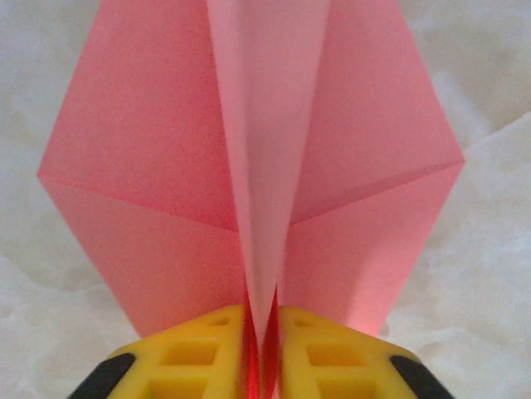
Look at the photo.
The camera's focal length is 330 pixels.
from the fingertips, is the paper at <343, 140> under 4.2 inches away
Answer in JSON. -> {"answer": true}
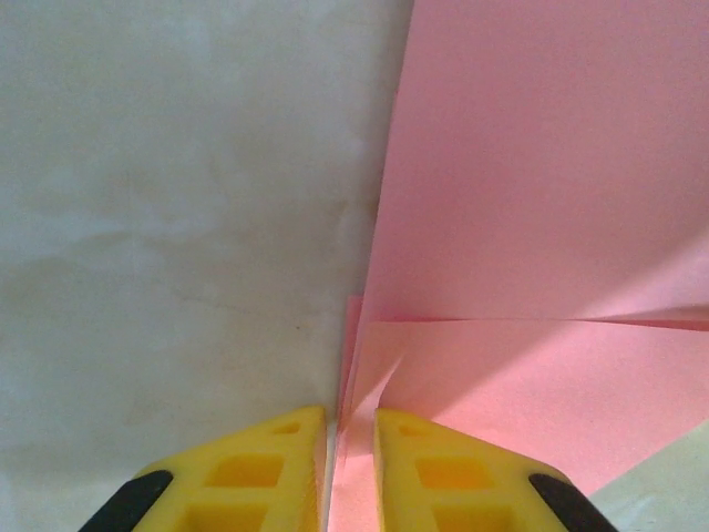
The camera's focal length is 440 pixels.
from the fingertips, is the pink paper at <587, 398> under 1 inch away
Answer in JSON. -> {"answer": false}
